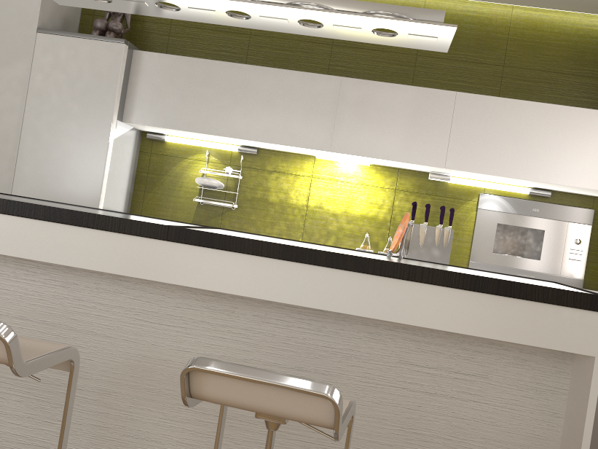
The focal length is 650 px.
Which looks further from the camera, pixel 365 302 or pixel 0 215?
pixel 0 215

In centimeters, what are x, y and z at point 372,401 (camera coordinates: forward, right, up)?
(233, 27, -64)

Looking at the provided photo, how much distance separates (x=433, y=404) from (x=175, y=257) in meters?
1.05

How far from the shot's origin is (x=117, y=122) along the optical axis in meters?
3.73

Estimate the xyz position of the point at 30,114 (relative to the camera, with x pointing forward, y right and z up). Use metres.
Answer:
(3.72, -1.54, 0.63)

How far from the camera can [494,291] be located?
2.08m

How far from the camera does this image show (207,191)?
407 cm

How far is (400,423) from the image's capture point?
2.32 m

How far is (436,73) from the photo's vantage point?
3.91 meters

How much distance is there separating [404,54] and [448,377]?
2275 millimetres

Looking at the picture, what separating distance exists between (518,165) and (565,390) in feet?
5.18

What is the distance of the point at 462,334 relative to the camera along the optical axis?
230 cm

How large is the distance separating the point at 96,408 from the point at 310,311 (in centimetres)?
90

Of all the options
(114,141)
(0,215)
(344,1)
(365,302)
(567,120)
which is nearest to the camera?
(365,302)

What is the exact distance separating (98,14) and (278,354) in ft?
9.31

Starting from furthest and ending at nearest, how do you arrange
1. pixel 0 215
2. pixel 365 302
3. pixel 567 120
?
pixel 567 120 → pixel 0 215 → pixel 365 302

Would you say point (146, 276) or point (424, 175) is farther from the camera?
point (424, 175)

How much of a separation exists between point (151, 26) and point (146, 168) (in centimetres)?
91

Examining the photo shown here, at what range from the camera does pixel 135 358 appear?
8.00 ft

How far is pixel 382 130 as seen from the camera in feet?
11.8

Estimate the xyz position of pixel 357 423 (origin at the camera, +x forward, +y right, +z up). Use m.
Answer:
(2.34, 0.21, -0.72)

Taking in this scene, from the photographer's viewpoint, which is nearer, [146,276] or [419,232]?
[146,276]

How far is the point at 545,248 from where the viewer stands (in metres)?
3.81
